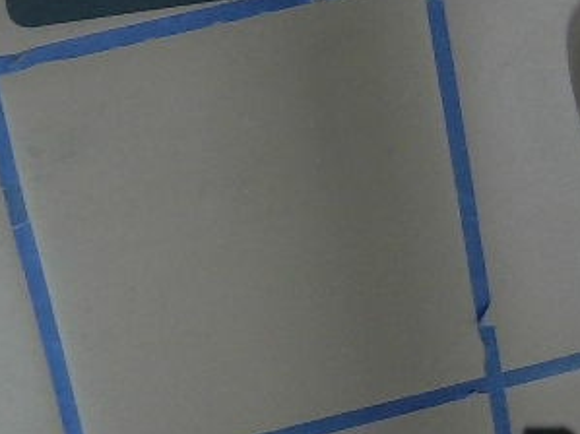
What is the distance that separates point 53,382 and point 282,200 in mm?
159

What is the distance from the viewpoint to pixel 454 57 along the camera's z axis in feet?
1.60

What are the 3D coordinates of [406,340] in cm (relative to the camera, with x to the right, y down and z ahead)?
(6.4, 6.8, 52.7)

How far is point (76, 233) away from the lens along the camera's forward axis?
1.544 ft

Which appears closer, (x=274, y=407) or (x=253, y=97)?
(x=253, y=97)

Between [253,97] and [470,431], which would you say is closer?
[253,97]

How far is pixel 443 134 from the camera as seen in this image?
1.637ft

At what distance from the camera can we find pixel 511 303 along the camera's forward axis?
1.753 ft

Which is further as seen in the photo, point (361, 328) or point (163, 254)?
point (361, 328)

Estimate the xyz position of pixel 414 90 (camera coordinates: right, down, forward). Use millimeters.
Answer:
(66, -68, 489)

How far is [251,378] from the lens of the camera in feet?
1.69

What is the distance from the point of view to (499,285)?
0.53 m

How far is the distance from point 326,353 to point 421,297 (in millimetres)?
62

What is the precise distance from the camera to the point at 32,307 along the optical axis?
47.6 centimetres

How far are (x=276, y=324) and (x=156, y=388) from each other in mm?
75

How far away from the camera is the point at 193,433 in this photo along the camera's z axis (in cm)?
51.5

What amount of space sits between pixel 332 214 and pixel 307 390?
4.04 inches

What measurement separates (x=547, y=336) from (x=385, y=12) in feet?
0.69

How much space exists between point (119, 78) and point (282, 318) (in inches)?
6.33

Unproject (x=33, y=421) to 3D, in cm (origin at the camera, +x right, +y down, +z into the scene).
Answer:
(-14.0, 11.3, 49.3)

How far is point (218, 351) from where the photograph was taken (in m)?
0.51

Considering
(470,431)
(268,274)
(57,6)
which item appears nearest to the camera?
(57,6)

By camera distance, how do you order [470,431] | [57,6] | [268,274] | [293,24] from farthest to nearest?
[470,431] > [268,274] > [293,24] > [57,6]
